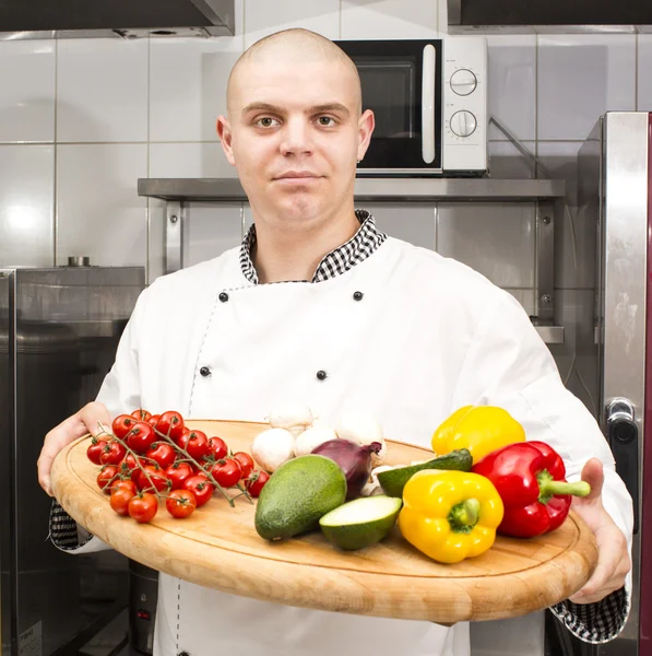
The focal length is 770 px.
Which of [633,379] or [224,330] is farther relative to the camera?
[633,379]

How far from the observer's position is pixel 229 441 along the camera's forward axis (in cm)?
104

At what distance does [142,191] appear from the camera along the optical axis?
213 cm

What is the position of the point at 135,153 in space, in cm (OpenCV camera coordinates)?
(-59, -54, 242)

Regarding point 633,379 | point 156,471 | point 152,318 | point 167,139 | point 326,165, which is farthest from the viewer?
point 167,139

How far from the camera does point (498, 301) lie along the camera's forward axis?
3.89ft

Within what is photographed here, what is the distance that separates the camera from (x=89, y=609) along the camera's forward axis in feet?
6.45

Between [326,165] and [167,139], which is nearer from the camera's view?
[326,165]

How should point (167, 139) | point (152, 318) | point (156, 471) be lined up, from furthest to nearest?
1. point (167, 139)
2. point (152, 318)
3. point (156, 471)

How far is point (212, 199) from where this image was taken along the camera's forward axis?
236 centimetres

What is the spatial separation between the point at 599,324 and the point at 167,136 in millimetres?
1417

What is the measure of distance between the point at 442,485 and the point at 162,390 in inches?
29.6

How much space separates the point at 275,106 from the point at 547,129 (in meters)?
1.37

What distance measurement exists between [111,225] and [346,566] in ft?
6.55

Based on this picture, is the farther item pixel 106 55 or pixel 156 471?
pixel 106 55

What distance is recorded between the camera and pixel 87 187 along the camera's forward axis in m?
2.44

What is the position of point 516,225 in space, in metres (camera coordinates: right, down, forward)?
(0.57, -0.31, 2.31)

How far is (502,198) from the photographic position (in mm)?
2223

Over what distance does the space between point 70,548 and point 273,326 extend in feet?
1.58

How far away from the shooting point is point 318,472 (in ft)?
2.41

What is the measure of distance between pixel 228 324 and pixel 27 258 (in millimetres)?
1458

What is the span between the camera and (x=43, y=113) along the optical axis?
2.45 metres

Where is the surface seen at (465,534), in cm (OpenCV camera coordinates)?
(12, 17, 65)
